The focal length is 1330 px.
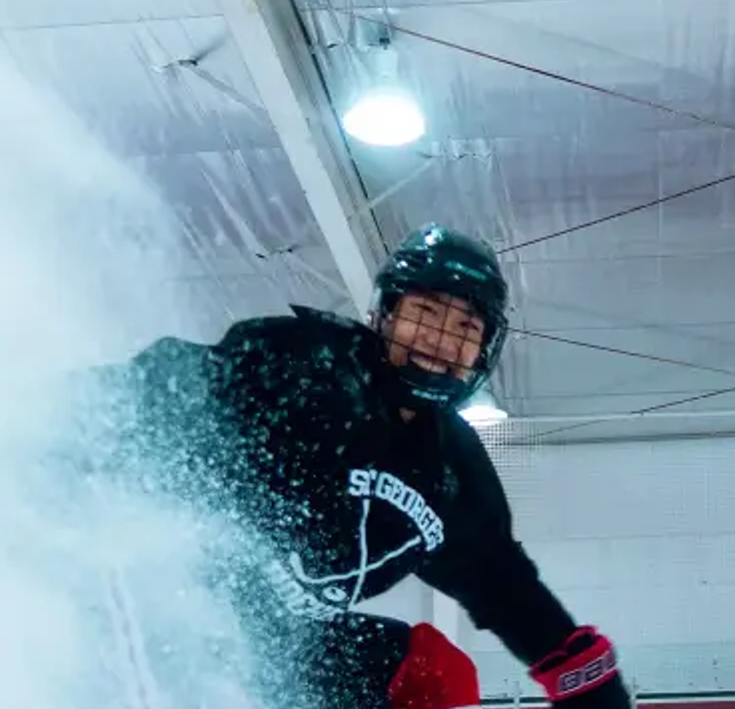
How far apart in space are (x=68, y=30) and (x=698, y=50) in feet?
8.29

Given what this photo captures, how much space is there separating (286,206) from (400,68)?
1386 millimetres

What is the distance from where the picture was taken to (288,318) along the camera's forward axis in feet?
5.48

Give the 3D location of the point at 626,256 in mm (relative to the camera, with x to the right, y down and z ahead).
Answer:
(1404, -526, 7456)

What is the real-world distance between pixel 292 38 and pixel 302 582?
3.82 m

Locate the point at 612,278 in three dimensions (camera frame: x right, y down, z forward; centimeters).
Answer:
(138, -42, 774)

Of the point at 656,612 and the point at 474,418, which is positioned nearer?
the point at 474,418

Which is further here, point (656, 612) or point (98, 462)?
point (656, 612)

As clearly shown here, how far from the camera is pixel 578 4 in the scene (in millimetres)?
5233

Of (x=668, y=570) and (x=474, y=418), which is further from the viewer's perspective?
(x=668, y=570)

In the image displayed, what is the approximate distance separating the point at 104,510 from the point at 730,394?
894 centimetres

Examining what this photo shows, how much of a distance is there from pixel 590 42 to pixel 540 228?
163 cm

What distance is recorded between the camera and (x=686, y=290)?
26.1ft

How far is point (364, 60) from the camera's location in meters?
5.14

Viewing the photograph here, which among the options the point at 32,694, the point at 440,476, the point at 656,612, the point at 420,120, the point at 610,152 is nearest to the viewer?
the point at 32,694

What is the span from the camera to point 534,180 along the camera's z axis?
6529mm

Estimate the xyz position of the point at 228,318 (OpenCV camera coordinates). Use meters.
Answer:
(-0.86, -0.22, 8.14)

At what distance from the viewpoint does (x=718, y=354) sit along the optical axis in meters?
9.10

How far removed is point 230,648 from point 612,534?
9940 millimetres

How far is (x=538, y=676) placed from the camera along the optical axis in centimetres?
193

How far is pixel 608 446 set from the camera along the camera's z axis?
1136cm

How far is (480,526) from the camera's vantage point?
6.07ft

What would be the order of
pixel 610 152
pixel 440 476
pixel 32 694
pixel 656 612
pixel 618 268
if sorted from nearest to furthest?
pixel 32 694
pixel 440 476
pixel 610 152
pixel 618 268
pixel 656 612
